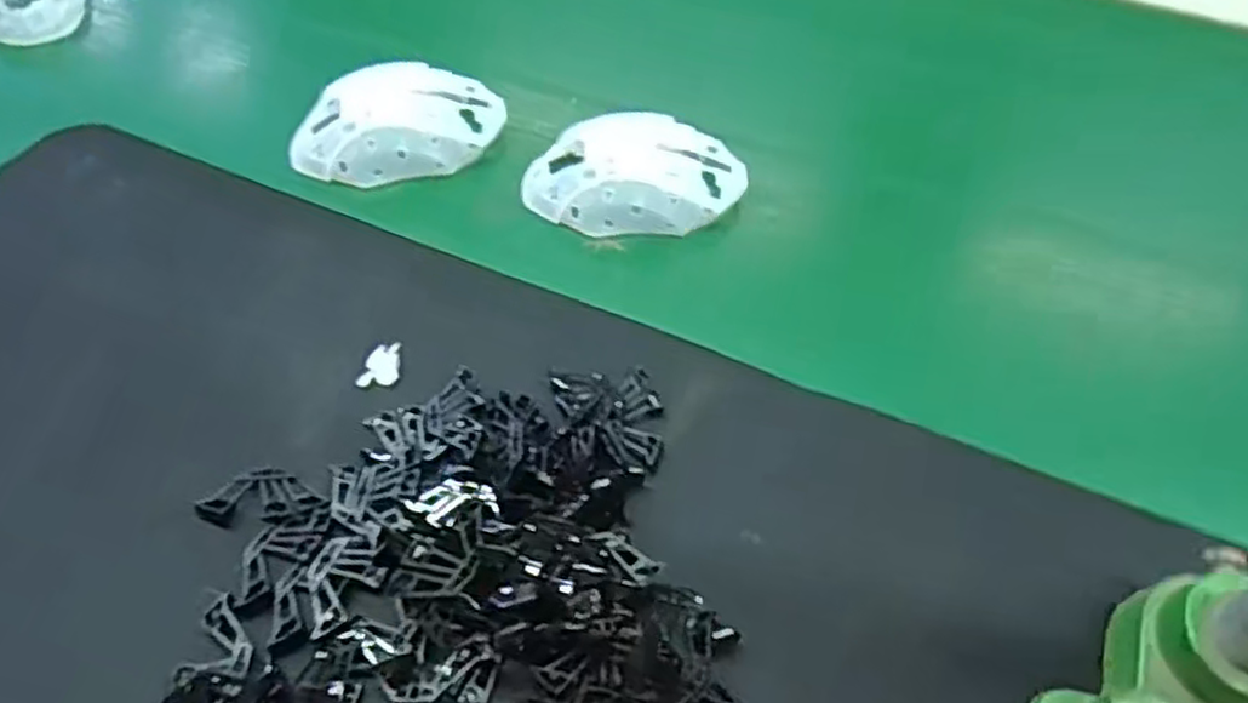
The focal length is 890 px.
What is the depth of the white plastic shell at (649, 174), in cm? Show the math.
Edge pixels: (521, 178), (747, 170)
Actual size ≈ 11.9 cm
Size in pixels = √((747 - 521)² + (178 - 170)²) = 226 px
Depth = focal length × actual size / size in pixels = 890 × 11.9 / 226 = 46.9 cm
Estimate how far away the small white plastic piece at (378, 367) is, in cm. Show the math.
Edge pixels: (382, 343), (382, 387)
Actual size ≈ 2.0 cm
Size in pixels = 387 - 343 = 44 px
Depth = focal length × actual size / size in pixels = 890 × 2.0 / 44 = 40.5 cm
